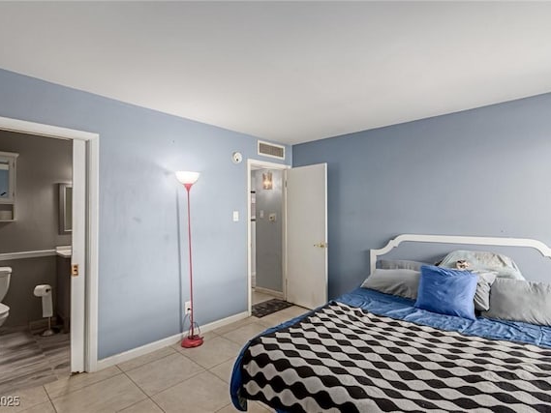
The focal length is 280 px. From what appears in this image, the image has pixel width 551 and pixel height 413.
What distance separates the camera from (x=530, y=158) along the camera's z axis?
8.68ft

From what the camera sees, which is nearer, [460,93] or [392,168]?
[460,93]

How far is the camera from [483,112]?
288cm

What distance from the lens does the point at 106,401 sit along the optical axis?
207 centimetres

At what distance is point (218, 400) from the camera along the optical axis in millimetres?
2096

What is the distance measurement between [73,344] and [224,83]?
8.45ft

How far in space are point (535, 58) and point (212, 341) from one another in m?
3.72

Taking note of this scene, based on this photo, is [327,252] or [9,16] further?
[327,252]

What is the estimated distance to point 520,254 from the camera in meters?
2.66

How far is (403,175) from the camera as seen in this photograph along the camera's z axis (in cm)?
343

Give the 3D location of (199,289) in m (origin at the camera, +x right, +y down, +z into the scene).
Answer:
(-0.88, 0.97, 3.29)

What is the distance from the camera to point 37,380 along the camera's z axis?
2.33m

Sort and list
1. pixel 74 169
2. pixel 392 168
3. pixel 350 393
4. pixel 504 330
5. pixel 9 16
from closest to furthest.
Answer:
pixel 350 393 < pixel 9 16 < pixel 504 330 < pixel 74 169 < pixel 392 168

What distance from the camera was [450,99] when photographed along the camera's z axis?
2.69 metres

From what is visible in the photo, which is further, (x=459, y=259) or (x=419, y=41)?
(x=459, y=259)

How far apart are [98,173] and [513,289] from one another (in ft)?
11.9

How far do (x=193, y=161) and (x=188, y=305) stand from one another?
5.40 ft

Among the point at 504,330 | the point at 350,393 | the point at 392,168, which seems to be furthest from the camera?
the point at 392,168

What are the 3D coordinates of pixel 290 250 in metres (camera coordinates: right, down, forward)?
(0.22, 0.69, 4.37)

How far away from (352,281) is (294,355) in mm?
2435

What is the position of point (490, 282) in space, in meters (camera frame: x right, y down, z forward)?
(1.84, 0.66, 2.41)

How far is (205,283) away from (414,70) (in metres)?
2.97

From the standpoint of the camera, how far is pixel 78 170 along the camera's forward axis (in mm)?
2458
